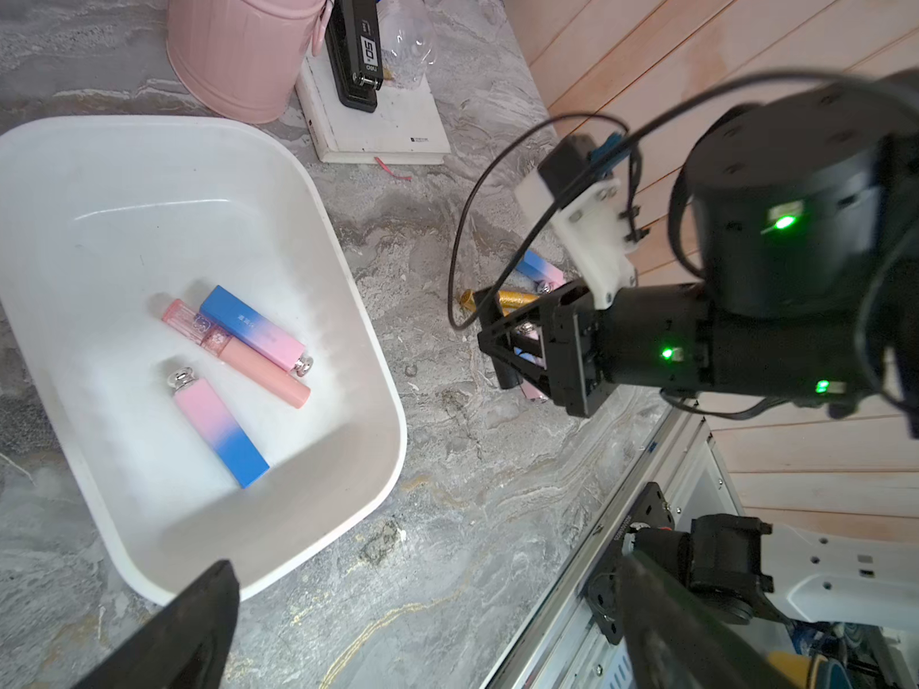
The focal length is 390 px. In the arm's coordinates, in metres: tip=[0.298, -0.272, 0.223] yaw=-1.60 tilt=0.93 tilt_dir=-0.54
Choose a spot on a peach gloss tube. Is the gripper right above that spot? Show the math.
Peach gloss tube: pixel (183, 319)
Spot straight below the gripper: (267, 517)
Offset right in the picture: about -0.064 m
Offset up in the picture: about 0.114 m
Picture right, in the arm's axes = (cos(yaw), sin(yaw)) = (cos(-1.60), sin(-1.60)) = (-0.029, -1.000)
Picture up, in the arm's axes = (-sin(yaw), cos(yaw)) = (1.000, -0.029)
Move = offset right * picture right + offset up * picture up = -0.064 * (-0.029, -1.000) + 0.114 * (1.000, -0.029) = (0.116, 0.061) m
Target = tip + move = (0.298, -0.272) + (0.116, 0.061) = (0.414, -0.211) m
Distance to move = sqrt(0.116^2 + 0.061^2) = 0.131 m
Lined up (within 0.02 m)? 0.131 >= 0.02, so no
